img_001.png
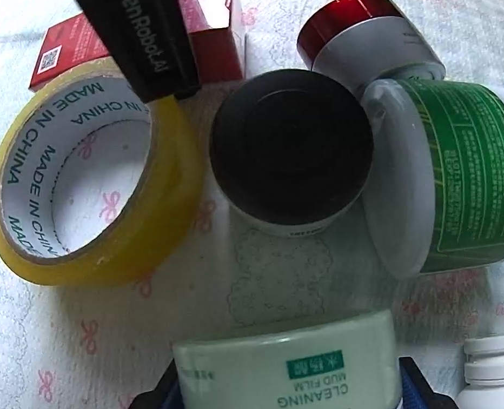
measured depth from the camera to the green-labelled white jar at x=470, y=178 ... 7.3 cm
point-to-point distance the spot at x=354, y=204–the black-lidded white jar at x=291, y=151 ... 5.1 cm
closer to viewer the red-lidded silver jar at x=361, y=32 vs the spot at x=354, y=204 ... The red-lidded silver jar at x=361, y=32
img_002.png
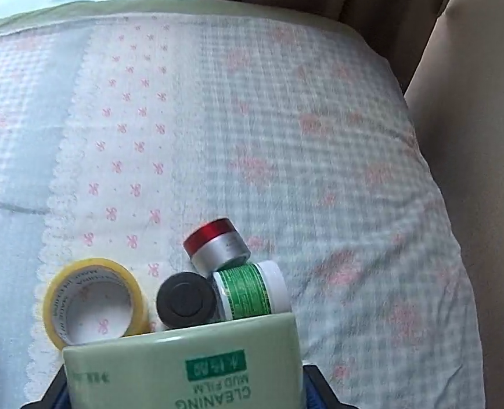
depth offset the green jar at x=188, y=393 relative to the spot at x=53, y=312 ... -20.5 cm
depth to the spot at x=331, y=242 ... 38.6 cm
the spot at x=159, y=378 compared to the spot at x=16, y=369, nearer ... The spot at x=159, y=378
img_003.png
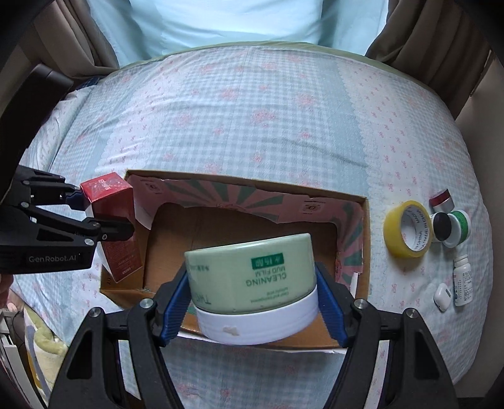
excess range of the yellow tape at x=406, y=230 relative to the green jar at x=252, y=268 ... 19.3 cm
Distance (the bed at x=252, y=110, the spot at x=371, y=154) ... 25.1 cm
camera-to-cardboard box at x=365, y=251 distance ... 17.7 cm
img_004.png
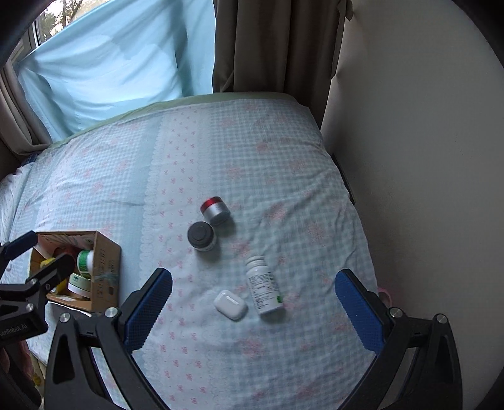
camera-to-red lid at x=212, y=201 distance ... 39.0 cm
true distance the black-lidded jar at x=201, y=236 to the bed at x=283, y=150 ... 32.6 cm
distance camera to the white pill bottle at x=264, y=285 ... 31.9 cm
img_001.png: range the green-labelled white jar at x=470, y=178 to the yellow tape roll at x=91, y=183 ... 15.7 cm
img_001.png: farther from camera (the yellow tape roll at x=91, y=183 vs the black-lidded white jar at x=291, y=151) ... The yellow tape roll
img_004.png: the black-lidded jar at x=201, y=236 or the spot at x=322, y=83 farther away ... The spot at x=322, y=83
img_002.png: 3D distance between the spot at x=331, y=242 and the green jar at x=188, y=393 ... 33.6 cm
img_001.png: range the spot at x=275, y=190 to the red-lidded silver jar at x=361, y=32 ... 7.2 cm
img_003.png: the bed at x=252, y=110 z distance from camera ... 35.2 cm
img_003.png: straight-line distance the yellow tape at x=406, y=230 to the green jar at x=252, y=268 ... 33.9 cm
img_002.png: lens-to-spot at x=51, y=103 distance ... 43.3 cm
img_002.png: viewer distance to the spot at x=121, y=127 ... 42.4 cm
